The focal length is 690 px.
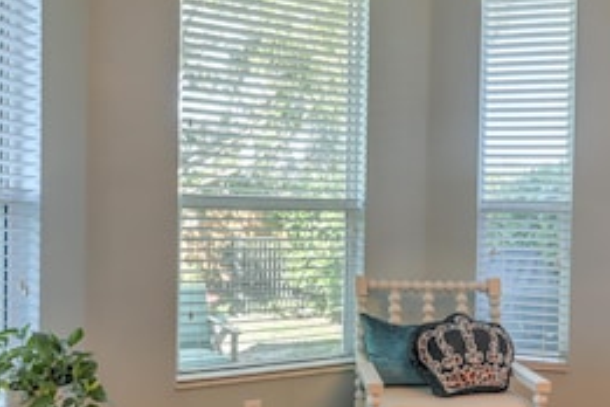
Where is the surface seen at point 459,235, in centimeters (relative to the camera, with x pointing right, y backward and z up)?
(75, -327, -16)

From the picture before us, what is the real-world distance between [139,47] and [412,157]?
4.38 feet

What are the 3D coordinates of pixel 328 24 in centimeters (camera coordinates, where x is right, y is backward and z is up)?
(11, -312, 79)

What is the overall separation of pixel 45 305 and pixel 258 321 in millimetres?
895

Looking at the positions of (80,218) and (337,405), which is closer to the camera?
(80,218)

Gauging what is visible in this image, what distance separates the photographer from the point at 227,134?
2.93 m

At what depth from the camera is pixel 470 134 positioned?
3.26 meters

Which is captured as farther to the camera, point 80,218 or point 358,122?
point 358,122

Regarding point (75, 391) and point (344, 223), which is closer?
point (75, 391)

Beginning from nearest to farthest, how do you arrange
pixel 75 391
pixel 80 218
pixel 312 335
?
pixel 75 391 → pixel 80 218 → pixel 312 335

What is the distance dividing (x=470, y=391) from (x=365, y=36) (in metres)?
1.64

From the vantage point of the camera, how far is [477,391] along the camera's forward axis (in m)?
2.67

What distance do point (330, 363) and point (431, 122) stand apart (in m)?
1.24

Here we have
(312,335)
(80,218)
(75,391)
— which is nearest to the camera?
(75,391)

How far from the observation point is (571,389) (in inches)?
121

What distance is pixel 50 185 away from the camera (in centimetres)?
248

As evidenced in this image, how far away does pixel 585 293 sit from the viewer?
3065 mm

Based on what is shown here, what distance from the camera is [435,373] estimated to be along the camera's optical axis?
2.69m

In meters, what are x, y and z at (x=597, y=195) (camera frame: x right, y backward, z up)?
(1.33, -3.05, 0.03)

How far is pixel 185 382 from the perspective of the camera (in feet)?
9.26

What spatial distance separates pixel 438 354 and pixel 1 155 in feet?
5.71

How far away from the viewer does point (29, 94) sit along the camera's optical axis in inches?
95.7

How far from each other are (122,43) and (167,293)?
3.23 ft
